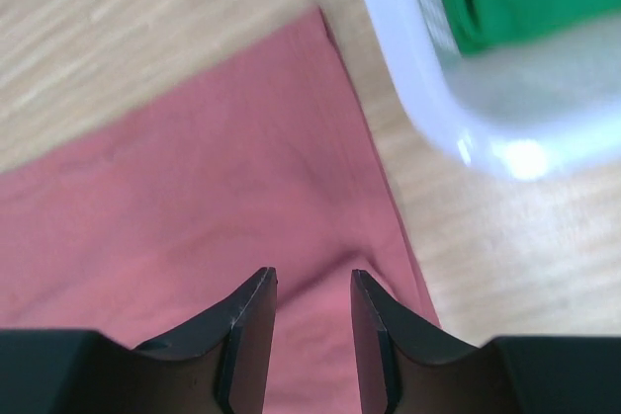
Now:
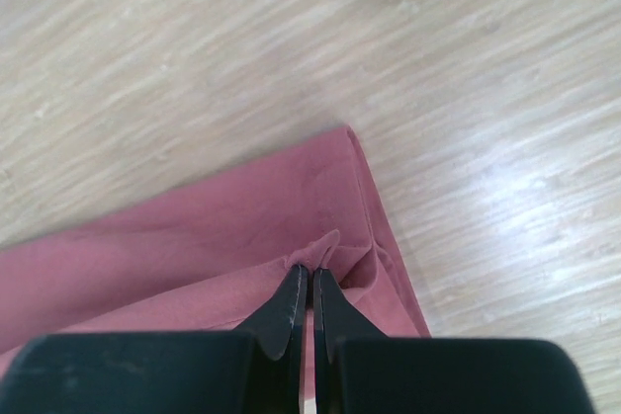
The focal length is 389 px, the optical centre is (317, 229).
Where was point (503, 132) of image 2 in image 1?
[584, 271]
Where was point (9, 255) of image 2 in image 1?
hidden
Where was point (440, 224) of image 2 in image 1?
hidden
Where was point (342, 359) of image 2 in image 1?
on the gripper
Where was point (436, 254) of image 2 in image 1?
hidden
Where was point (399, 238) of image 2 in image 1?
hidden
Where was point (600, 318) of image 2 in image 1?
out of view
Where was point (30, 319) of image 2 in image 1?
hidden
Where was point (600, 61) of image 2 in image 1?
out of view
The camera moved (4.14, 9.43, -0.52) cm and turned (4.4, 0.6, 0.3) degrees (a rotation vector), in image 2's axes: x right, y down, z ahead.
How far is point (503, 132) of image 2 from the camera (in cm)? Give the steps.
Same point in image 1: (584, 271)
Lens distortion: small
Without the rotation = (584, 271) rotated by (-4.4, -0.6, -0.3) degrees = (581, 300)
Shift in y = 300 - 132 = 168 px
Pixels from centre = 300 - 229 = 71 px
Depth = (focal length * move down - pixels from centre * move ahead) / shift = (389 * 9.43 - 71 * (-0.52)) / 168 = (3668.27 - (-36.92)) / 168 = 3705.19 / 168 = 22.1 cm
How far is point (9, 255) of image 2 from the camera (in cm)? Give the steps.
Same point in image 1: hidden, so can't triangulate
Depth: about 28.4 cm
